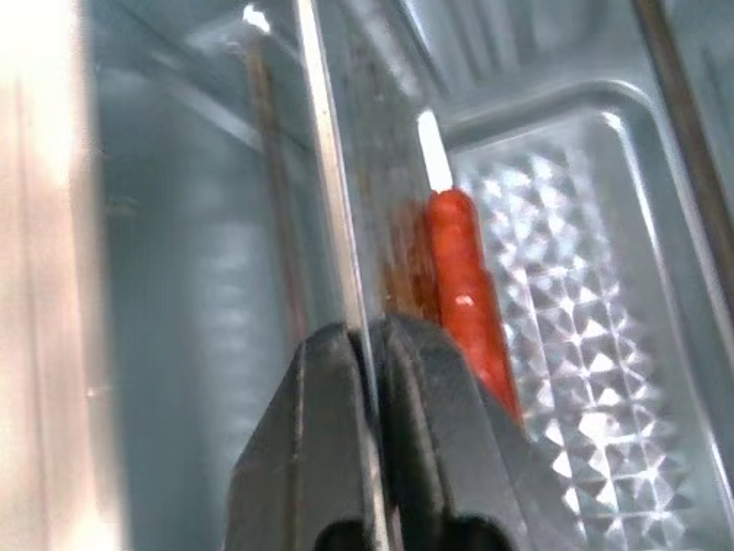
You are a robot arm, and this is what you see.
* **point (x=520, y=464) distance to camera:** 63 mm
* **closer to viewer point (x=383, y=439) vs point (x=667, y=283):** point (x=383, y=439)
* **far object point (x=533, y=273) vs point (x=528, y=473):** point (x=533, y=273)
* **d(point (x=383, y=439), point (x=667, y=283)):** 224 mm
* **straight-line distance point (x=520, y=464) to point (x=635, y=301):** 227 mm
